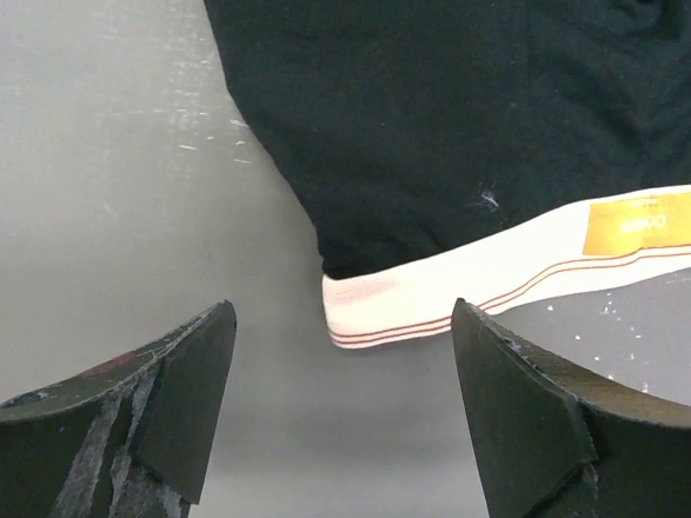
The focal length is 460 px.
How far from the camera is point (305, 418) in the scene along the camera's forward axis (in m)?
0.185

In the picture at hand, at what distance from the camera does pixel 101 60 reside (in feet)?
0.496

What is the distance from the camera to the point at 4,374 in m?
0.161

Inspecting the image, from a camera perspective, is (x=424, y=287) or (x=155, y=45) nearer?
(x=155, y=45)

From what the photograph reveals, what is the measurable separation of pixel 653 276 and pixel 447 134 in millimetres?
119

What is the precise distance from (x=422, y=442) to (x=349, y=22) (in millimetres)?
168

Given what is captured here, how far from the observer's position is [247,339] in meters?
0.176

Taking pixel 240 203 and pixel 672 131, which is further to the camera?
pixel 672 131

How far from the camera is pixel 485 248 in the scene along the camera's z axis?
184 mm

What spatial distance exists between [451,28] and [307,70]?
55 millimetres

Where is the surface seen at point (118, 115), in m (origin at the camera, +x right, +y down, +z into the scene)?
(-0.076, -0.048, 0.155)

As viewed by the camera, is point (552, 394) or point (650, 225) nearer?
point (552, 394)

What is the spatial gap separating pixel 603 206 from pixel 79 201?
0.198 m

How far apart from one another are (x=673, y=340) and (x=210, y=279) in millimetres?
214

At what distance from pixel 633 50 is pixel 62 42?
21.5 cm

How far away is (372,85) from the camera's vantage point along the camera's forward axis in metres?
0.164

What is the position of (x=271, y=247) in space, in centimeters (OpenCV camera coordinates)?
(-2.7, -0.4, 17.2)

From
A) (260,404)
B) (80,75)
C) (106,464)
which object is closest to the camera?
(106,464)

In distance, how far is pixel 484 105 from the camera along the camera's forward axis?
0.173 m

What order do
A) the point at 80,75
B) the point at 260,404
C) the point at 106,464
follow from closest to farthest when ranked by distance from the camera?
the point at 106,464 → the point at 80,75 → the point at 260,404

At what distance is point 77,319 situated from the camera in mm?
162

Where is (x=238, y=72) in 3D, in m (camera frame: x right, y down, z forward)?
(-0.036, -0.063, 0.155)

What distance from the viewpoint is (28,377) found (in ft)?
0.533
